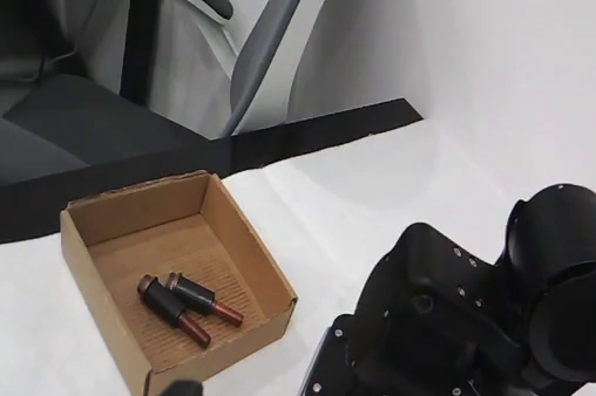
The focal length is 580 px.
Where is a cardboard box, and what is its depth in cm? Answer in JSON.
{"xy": [95, 275], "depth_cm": 40.9}
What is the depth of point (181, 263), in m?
0.49
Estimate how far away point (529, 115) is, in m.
0.63
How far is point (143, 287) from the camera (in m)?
0.44
